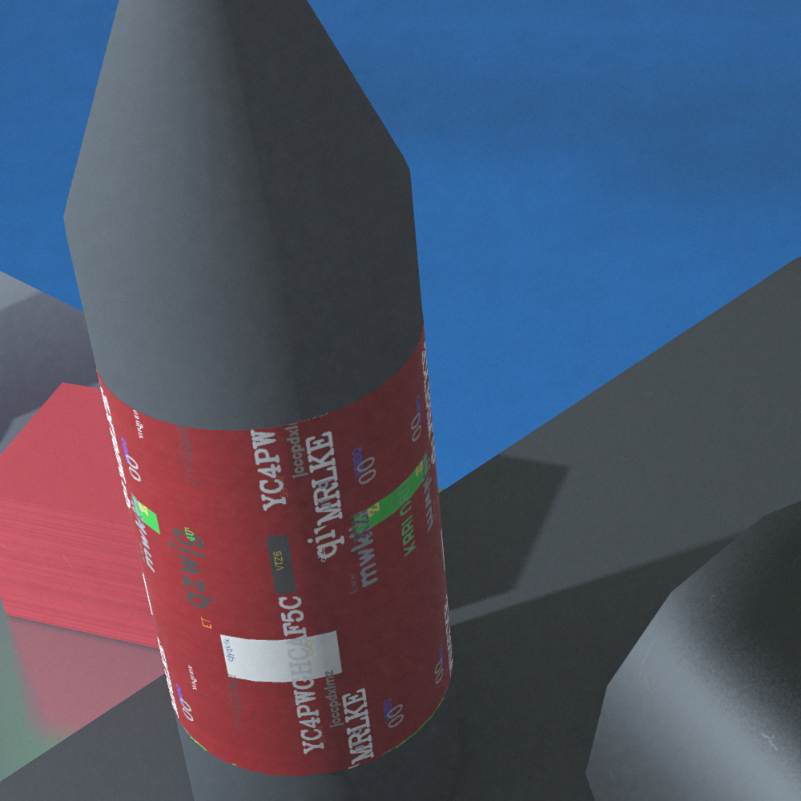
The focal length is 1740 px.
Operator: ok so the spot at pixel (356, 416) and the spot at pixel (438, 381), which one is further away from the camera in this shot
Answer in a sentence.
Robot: Comparing the spot at pixel (438, 381) and the spot at pixel (356, 416), the more distant object is the spot at pixel (438, 381).
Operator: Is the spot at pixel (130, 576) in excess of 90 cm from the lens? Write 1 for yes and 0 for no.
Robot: 0
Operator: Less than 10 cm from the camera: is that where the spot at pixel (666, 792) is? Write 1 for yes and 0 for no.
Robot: 0
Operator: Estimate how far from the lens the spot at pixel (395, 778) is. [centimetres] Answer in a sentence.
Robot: From the viewpoint of this photo, the spot at pixel (395, 778) is 44.8 cm away.
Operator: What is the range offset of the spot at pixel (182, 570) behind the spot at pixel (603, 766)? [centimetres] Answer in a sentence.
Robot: The distance from the camera to the spot at pixel (182, 570) exceeds that to the spot at pixel (603, 766) by 14.0 cm.
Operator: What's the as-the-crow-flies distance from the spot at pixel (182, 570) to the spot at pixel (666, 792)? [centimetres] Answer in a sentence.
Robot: Going straight from the spot at pixel (182, 570) to the spot at pixel (666, 792) covers 17.9 cm.
